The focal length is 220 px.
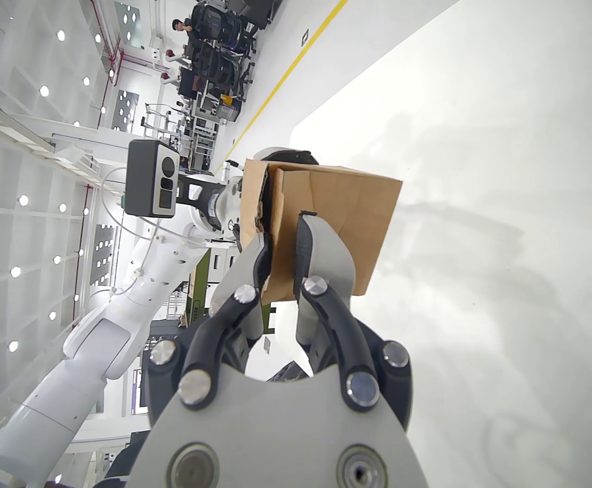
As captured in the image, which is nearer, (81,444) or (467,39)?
(467,39)

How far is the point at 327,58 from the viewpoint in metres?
1.67

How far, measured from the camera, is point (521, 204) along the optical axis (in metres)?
0.19

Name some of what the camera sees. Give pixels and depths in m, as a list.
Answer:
- carton (347,217): 0.145 m

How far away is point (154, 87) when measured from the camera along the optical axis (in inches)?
210.92

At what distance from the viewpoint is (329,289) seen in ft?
0.28

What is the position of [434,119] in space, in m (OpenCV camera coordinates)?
(0.188, -0.149, 0.269)

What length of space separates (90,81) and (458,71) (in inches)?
270.51

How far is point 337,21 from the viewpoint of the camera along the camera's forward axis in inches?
62.32

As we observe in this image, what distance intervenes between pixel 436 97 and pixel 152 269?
468 millimetres

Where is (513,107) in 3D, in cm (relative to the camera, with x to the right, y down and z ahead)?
(22.3, -12.6, 19.3)

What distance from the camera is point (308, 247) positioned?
0.11 metres

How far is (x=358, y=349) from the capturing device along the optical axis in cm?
6.4

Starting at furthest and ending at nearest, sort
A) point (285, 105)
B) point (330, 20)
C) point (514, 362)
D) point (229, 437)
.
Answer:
1. point (285, 105)
2. point (330, 20)
3. point (514, 362)
4. point (229, 437)

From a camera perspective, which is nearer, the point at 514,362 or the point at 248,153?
the point at 514,362

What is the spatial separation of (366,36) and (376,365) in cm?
184.4

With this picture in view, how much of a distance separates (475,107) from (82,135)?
190.84 inches

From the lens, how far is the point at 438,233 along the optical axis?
259 millimetres
